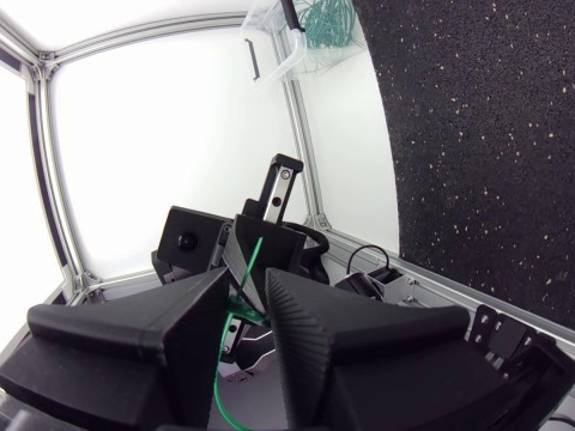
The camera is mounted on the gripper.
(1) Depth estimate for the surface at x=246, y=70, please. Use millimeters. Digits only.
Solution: 725
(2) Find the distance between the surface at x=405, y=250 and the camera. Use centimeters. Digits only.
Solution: 51.5
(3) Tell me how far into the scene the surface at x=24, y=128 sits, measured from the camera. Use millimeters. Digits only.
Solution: 439
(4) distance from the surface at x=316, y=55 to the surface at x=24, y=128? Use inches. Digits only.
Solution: 29.9
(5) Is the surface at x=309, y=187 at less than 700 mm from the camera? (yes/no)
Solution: no
